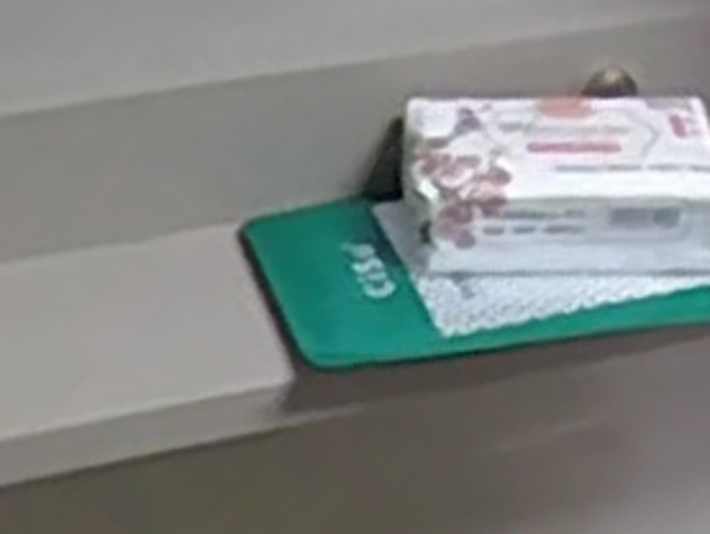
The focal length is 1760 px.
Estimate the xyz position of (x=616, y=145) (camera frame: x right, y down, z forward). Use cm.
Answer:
(8.2, -3.8, 54.9)

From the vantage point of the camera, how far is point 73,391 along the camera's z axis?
53.8 centimetres

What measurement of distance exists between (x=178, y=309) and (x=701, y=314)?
6.47 inches

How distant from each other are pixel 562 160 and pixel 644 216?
1.22 inches

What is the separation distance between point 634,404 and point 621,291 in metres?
0.358

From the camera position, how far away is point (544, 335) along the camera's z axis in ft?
1.737

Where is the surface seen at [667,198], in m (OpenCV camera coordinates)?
(0.096, -0.021, 0.537)

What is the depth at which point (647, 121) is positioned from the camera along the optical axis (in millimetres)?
566

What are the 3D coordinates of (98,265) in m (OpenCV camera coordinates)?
(-0.084, 0.000, 0.586)

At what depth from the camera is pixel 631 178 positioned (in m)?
0.538

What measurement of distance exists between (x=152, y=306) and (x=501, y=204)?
4.61 inches

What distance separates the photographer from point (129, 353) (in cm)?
54.9

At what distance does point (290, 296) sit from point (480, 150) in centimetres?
7.5

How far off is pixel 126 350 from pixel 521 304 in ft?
0.404

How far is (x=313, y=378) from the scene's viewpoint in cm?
53.1

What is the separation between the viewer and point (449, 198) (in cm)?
53.4

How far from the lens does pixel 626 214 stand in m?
0.541

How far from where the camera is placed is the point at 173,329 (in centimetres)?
55.5
